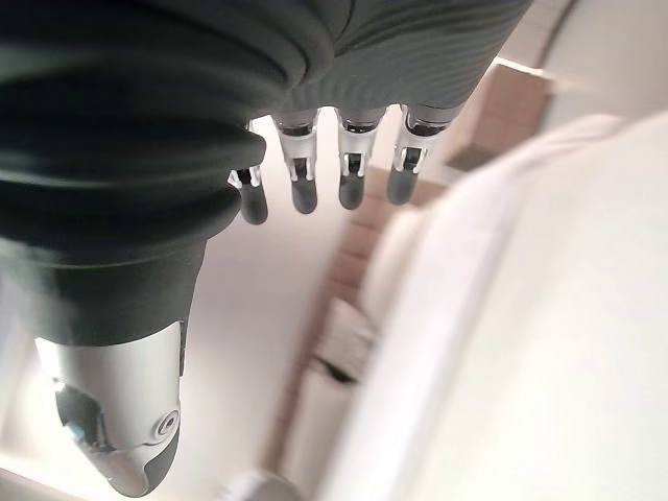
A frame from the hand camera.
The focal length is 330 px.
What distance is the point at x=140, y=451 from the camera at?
approx. 9.0cm
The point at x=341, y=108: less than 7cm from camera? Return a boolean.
false
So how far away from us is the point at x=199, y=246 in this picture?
approx. 8.0cm
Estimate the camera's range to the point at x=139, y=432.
approx. 8.5cm
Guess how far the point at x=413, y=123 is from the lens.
approx. 12.0cm
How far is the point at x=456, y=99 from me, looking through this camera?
approx. 10.2cm
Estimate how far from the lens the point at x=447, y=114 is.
approx. 11.0cm
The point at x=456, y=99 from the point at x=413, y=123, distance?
approx. 1.9cm
